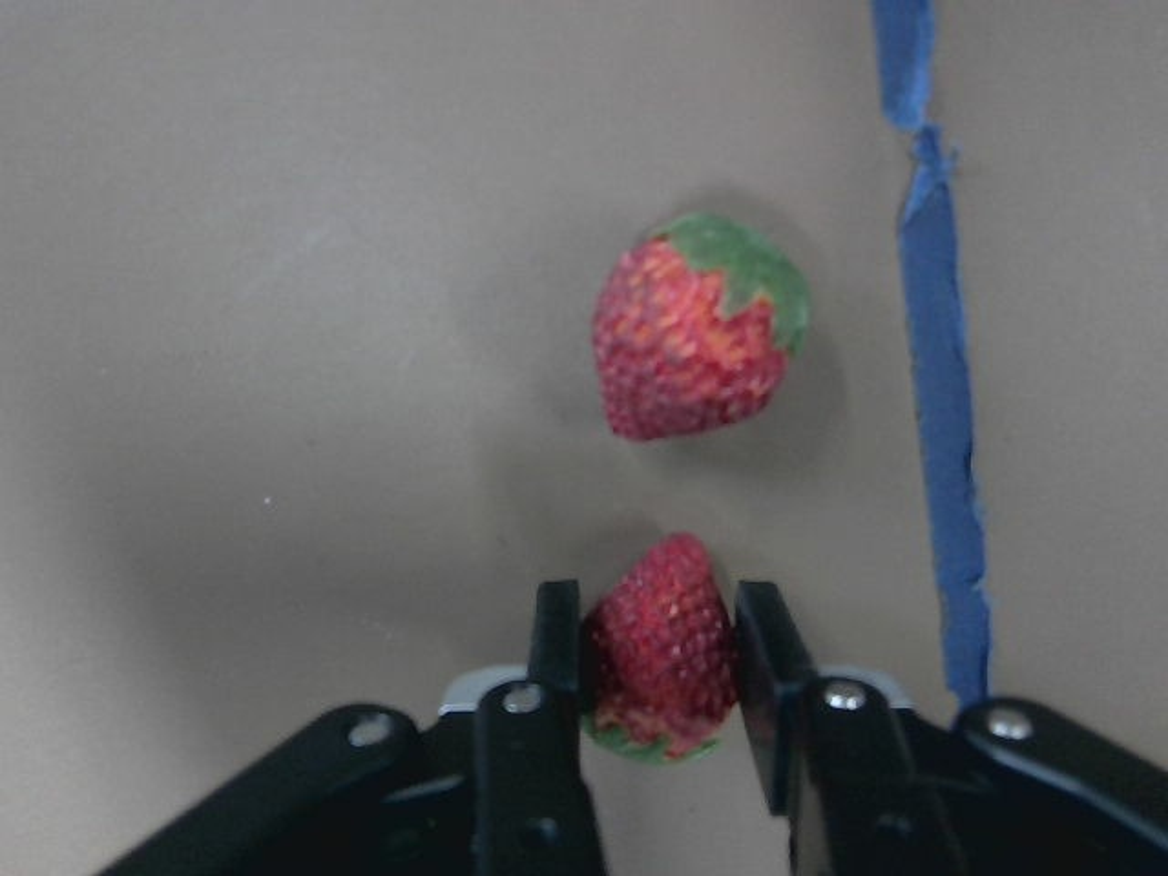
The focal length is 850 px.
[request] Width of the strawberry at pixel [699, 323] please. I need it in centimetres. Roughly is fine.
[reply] It's about 3 centimetres across.
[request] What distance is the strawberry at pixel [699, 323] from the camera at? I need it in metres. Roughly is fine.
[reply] Roughly 0.12 metres.
